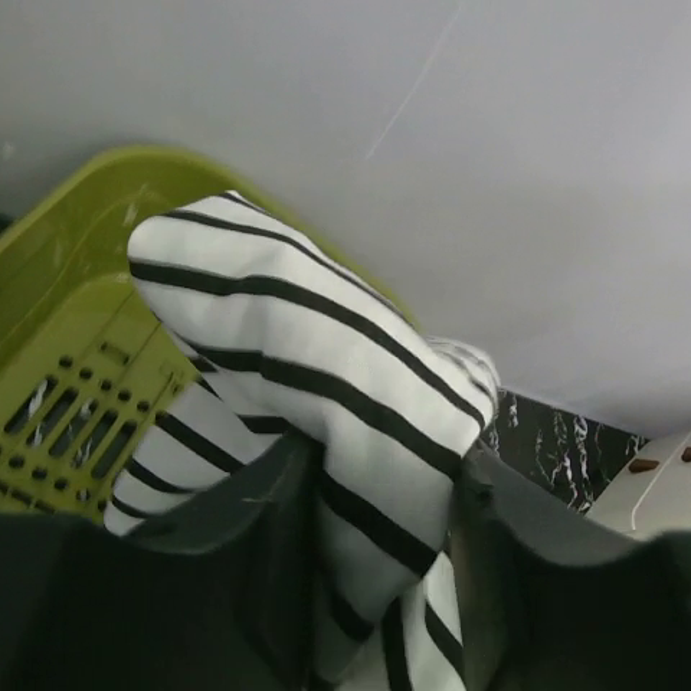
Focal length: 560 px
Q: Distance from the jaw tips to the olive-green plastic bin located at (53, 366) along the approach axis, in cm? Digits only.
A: 17.6
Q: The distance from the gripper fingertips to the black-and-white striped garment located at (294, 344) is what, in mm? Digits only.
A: 40
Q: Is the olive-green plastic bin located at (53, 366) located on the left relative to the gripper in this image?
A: Yes
